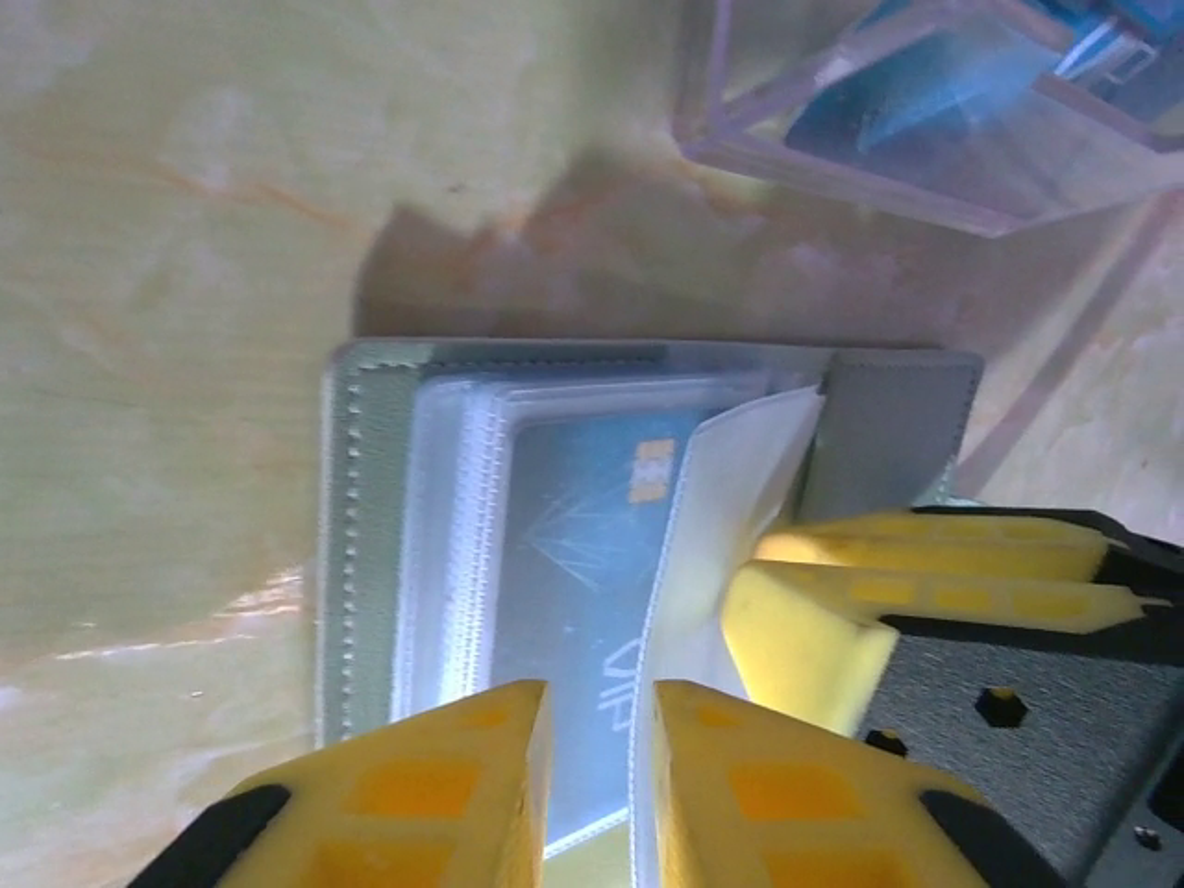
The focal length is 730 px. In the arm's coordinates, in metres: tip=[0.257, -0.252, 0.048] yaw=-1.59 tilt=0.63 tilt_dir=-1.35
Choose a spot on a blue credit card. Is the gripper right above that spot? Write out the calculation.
Blue credit card: at (594, 476)
Going straight down, the gripper lands at: (515, 589)
Offset right in the image ≈ 0.014 m
Offset up in the image ≈ 0.016 m
Image right, in the arm's axes = (cos(yaw), sin(yaw)) = (cos(-1.59), sin(-1.59)) = (-0.019, -1.000)
Image up, in the arm's axes = (-sin(yaw), cos(yaw)) = (1.000, -0.019)
Move = offset right × image right + offset up × image up = 0.014 × (-0.019, -1.000) + 0.016 × (1.000, -0.019) = (0.016, -0.014) m
New position = tip + move = (0.257, -0.252) + (0.016, -0.014) = (0.273, -0.266) m
Length of the move = √(0.016² + (-0.014)²) = 0.021 m
Lined up (within 0.02 m)? 0.021 ≥ 0.02, so no
